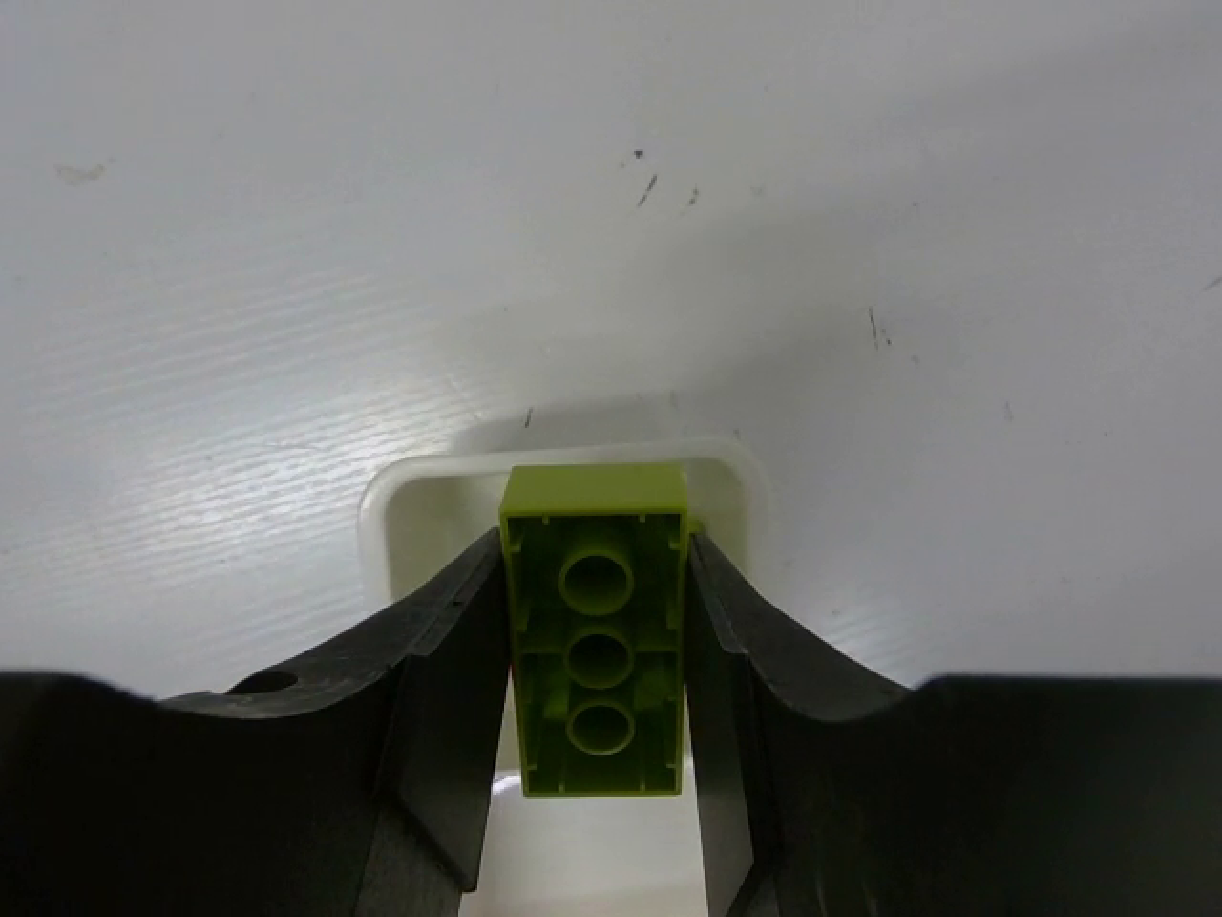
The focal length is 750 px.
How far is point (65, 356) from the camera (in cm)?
22.4
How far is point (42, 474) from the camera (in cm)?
22.7
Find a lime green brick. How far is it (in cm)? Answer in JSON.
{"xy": [598, 660], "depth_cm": 13.9}
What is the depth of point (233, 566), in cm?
23.4
